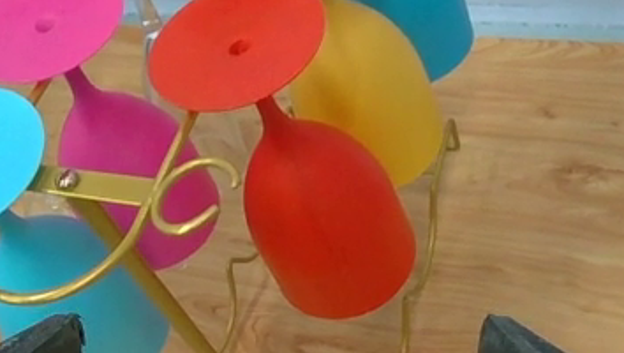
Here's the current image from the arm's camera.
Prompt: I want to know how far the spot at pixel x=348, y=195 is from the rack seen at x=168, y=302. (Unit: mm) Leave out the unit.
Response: 105

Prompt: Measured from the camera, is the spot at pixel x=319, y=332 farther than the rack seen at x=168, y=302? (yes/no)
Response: Yes

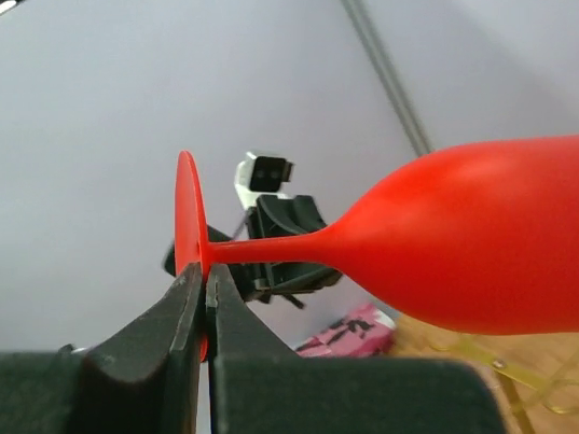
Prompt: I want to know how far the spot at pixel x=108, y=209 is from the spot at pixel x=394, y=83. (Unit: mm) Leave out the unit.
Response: 650

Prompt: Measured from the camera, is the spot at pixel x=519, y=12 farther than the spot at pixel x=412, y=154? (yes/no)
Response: No

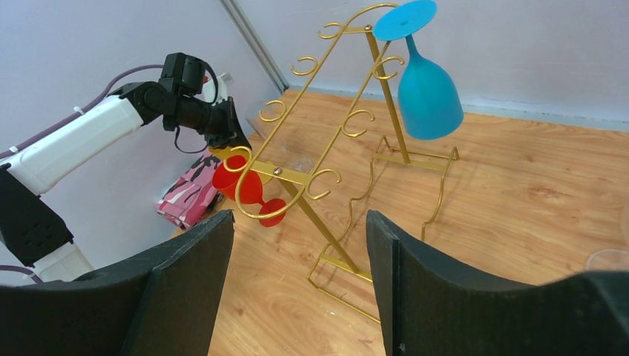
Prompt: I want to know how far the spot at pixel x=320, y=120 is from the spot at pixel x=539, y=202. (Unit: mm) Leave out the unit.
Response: 532

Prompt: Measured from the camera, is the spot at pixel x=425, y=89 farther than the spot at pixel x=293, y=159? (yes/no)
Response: No

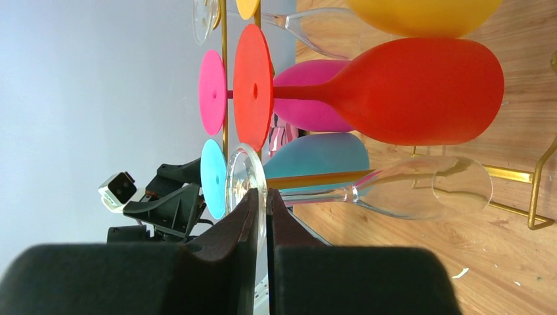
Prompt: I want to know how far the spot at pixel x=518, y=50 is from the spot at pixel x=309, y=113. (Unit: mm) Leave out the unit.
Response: 260

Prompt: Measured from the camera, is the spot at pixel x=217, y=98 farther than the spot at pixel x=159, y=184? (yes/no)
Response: No

